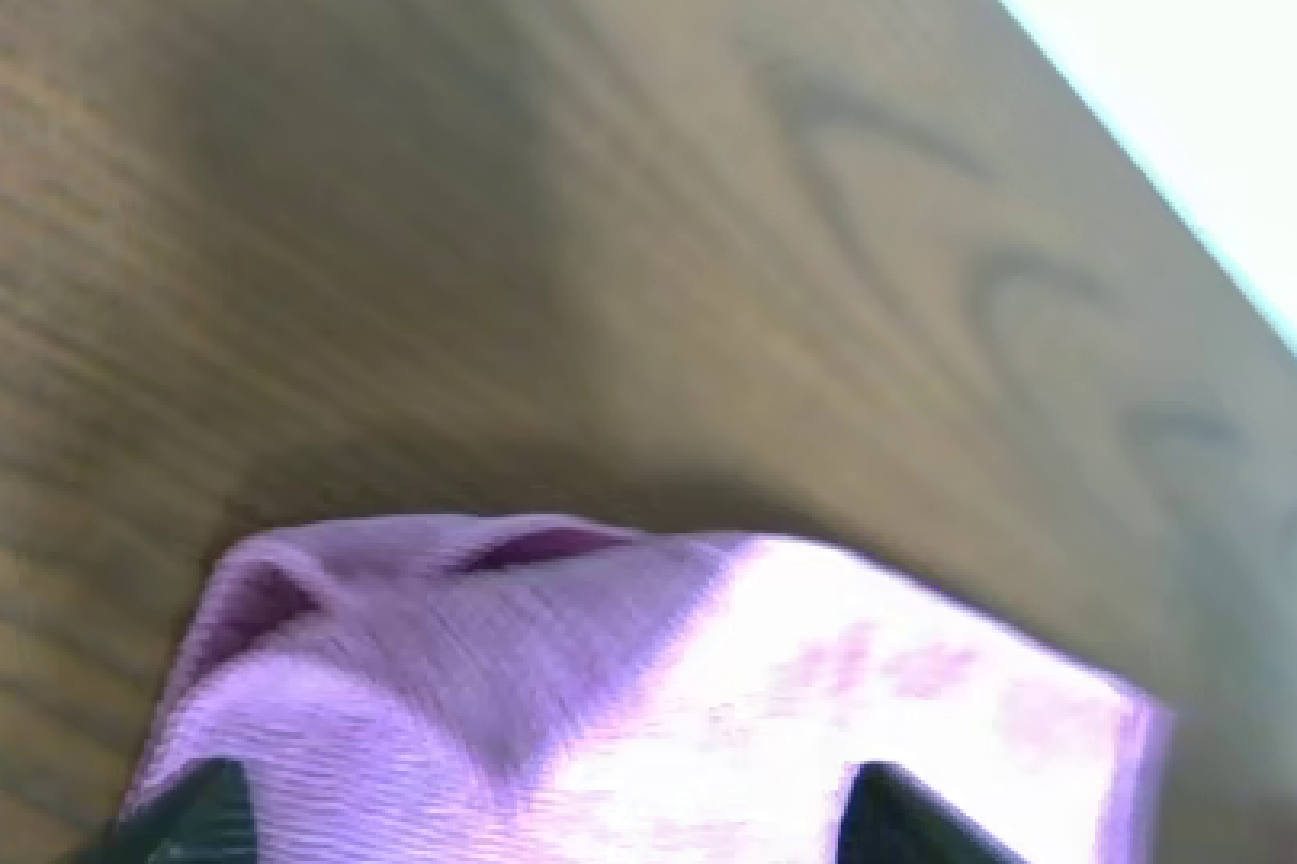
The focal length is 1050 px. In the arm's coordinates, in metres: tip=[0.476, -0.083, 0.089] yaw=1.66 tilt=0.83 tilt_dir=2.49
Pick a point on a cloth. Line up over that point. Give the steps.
Cloth: pixel (547, 711)
Going straight down, the gripper lands at: (232, 717)
Error right in the picture ~ 0.042 m
Error up in the picture ~ 0.000 m
Picture right, in the arm's axes = (cos(yaw), sin(yaw)) = (cos(1.66), sin(1.66)) = (-0.089, 0.996)
Picture up, in the arm's axes = (-sin(yaw), cos(yaw)) = (-0.996, -0.089)
Move = error right * picture right + error up * picture up = 0.042 * (-0.089, 0.996) + 0.000 * (-0.996, -0.089) = (-0.004, 0.042) m
Target = tip + move = (0.476, -0.083) + (-0.004, 0.042) = (0.472, -0.041) m
Length of the move = sqrt((-0.004)**2 + 0.042**2) = 0.042 m
Lined up to begin with (within 0.02 m)? 0.042 >= 0.02, so no
